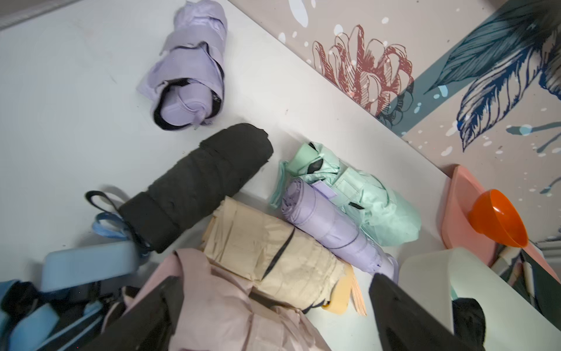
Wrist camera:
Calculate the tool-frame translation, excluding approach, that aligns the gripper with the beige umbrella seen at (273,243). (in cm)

left by 0.4, down by 5.6

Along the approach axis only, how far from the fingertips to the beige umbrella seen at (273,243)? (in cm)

7.8

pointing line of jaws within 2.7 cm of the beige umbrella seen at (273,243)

no

